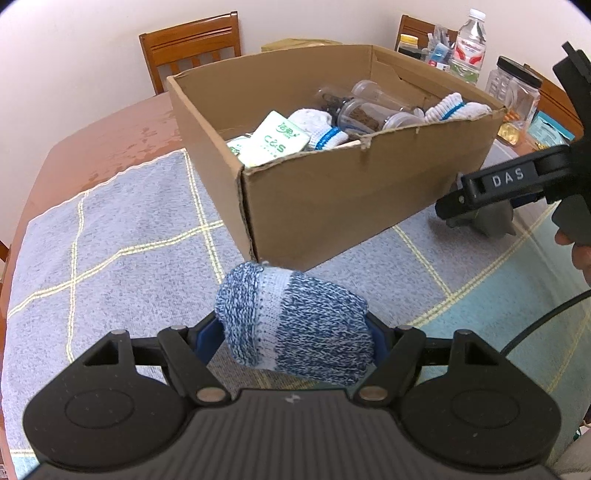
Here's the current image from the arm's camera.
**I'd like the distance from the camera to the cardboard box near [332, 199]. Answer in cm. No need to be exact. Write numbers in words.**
fifteen centimetres

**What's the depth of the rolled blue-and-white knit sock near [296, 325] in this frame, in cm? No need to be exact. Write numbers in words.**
twelve centimetres

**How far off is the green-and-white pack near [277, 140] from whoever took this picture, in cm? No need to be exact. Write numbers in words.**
twenty-four centimetres

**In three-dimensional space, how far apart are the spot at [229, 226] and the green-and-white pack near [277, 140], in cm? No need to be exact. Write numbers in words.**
nine centimetres

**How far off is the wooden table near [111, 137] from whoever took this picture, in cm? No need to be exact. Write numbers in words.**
thirty-eight centimetres

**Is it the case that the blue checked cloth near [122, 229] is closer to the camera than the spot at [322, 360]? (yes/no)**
no

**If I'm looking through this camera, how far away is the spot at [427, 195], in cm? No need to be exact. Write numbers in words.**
twenty-two centimetres

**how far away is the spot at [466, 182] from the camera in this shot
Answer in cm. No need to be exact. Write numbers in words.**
thirteen centimetres

